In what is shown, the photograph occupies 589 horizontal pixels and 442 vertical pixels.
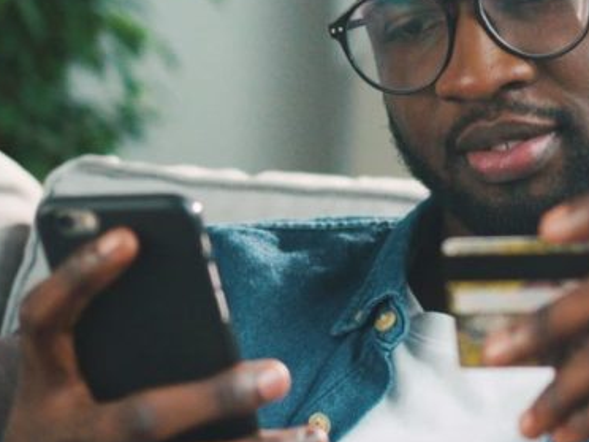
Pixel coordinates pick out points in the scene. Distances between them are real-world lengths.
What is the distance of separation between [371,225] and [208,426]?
61cm

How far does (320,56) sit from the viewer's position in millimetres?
2972

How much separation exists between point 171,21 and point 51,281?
214 centimetres

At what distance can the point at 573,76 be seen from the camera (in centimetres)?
119

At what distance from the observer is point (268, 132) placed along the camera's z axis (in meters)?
2.97

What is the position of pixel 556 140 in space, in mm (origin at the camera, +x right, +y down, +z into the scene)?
(197, -61, 1181)

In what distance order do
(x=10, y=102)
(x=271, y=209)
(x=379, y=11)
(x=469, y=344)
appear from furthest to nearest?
(x=10, y=102) > (x=271, y=209) > (x=379, y=11) > (x=469, y=344)

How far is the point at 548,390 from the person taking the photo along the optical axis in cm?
69

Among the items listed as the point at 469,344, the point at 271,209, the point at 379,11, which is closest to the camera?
the point at 469,344

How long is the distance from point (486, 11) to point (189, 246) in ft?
1.54

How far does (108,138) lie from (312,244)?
133cm

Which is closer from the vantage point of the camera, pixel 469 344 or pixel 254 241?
pixel 469 344

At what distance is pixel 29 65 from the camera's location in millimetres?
2514

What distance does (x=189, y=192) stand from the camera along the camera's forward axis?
158 cm

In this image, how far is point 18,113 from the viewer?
253cm

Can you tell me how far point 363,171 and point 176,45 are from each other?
0.41 metres

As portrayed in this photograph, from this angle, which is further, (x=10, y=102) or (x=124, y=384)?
(x=10, y=102)

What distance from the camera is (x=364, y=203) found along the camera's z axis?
5.02ft

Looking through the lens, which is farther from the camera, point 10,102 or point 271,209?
point 10,102

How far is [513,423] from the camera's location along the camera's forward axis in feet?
3.71

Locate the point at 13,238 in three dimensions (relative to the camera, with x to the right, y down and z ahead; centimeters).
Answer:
(-27, 2, 156)

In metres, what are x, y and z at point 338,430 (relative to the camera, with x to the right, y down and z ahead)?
(0.03, 0.15, 1.18)

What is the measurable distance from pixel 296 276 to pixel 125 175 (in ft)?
1.15
